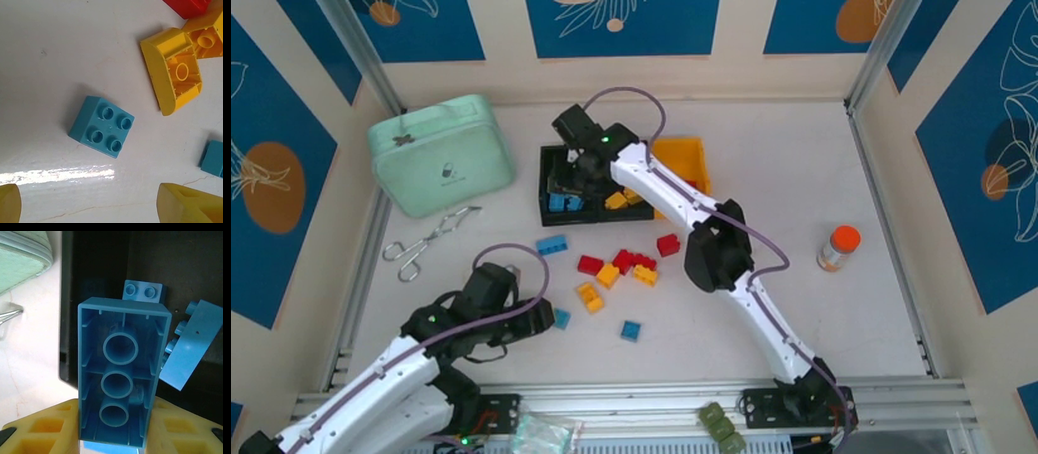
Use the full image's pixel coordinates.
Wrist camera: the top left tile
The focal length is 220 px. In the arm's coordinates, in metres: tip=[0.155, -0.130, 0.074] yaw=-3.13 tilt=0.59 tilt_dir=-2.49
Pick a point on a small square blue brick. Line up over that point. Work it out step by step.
Small square blue brick: at (102, 126)
Going straight down, the gripper lands at: (44, 156)
Offset right in the image ≈ 0.033 m
Offset up in the image ≈ 0.020 m
Image right, in the arm's axes = (cos(yaw), sin(yaw)) = (cos(-3.13), sin(-3.13)) = (-1.000, -0.012)
Image up, in the arm's axes = (-sin(yaw), cos(yaw)) = (0.012, -1.000)
Move = offset right × image right + offset up × image up = 0.033 × (-1.000, -0.012) + 0.020 × (0.012, -1.000) = (-0.033, -0.020) m
Target = tip + move = (0.155, -0.130) + (-0.033, -0.020) = (0.122, -0.150) m
Length of the move = √((-0.033)² + (-0.020)²) = 0.039 m
Already lined up (within 0.02 m)? 0.039 ≥ 0.02, so no
